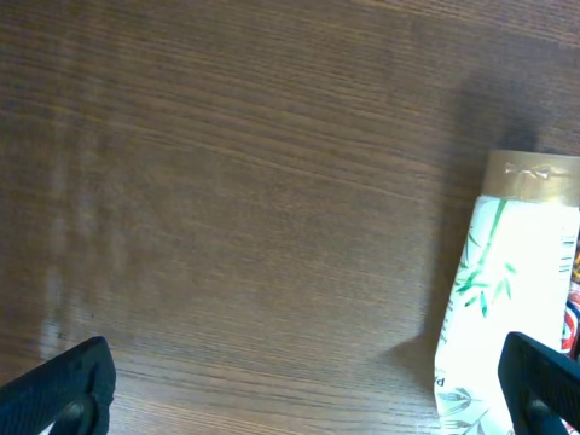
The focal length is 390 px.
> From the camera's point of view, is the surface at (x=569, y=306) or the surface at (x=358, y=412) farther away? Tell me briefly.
The surface at (x=358, y=412) is further.
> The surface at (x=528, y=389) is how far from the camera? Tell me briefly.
Roughly 0.081m from the viewpoint.
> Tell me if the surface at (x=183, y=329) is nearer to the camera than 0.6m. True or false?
True.
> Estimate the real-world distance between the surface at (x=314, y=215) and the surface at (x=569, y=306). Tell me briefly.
It comes to 0.160m.
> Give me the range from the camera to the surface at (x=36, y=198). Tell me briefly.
Its depth is about 0.264m.
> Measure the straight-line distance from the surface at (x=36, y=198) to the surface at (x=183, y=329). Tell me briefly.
That's roughly 0.129m.
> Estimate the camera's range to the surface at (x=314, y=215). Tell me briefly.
The surface at (x=314, y=215) sits about 0.250m away.
